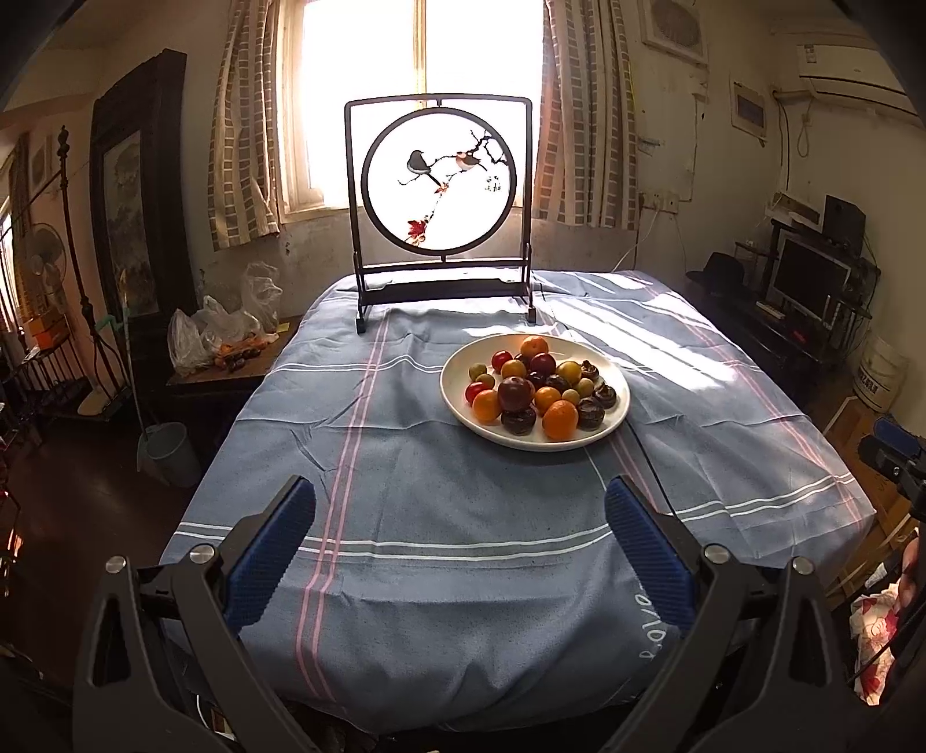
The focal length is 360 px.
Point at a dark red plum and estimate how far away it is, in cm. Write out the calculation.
Location: (517, 393)
Edges: (498, 394), (533, 394)
Span in the image = 533 - 498 = 35 px
Actual span ≈ 4.1 cm
Depth = focal length * actual span / span in the image = 360 * 4.1 / 35 = 42.2 cm
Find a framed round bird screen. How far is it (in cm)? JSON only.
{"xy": [438, 186], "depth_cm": 61.2}
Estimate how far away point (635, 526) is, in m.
0.087
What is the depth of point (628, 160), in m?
1.018
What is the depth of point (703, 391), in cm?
49.2
